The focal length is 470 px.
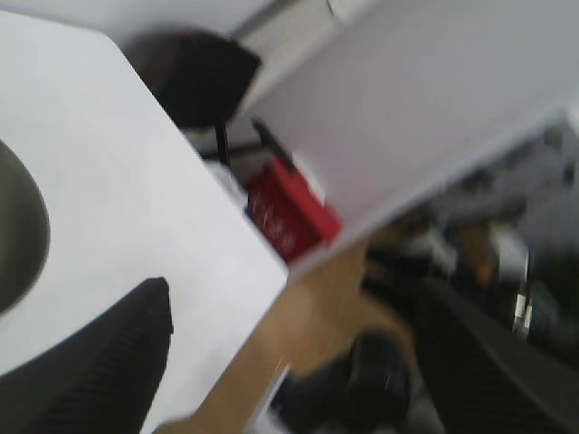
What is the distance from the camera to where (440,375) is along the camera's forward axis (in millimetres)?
108

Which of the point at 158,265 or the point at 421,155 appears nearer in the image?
the point at 158,265

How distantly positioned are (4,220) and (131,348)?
14.51 inches

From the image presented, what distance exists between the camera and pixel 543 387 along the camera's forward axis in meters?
0.07

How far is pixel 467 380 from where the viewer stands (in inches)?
3.72

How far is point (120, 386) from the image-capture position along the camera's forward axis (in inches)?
3.60

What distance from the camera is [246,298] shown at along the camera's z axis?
761mm

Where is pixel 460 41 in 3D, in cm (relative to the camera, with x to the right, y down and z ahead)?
(59.5, -59.3, 169.9)

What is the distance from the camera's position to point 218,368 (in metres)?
0.60

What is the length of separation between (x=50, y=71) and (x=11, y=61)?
0.06 meters

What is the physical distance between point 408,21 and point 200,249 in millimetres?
1348

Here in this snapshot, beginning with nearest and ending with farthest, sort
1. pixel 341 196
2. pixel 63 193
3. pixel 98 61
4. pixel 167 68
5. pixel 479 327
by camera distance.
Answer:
pixel 479 327
pixel 63 193
pixel 98 61
pixel 167 68
pixel 341 196

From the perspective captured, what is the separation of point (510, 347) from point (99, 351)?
7.5cm

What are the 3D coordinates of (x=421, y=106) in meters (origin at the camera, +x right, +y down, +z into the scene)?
(0.496, -0.390, 1.848)

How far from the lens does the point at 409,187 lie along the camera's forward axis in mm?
2023

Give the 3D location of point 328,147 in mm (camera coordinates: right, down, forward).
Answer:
(147, -250, 2039)

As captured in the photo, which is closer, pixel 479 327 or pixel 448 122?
pixel 479 327

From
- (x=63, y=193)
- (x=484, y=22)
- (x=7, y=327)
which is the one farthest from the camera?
(x=484, y=22)

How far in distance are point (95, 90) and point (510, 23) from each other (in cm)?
143.9

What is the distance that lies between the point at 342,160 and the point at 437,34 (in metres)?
0.63

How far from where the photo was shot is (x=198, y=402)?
540 mm

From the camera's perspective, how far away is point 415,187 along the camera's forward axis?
2.01 m

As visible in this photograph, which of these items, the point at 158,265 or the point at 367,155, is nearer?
the point at 158,265
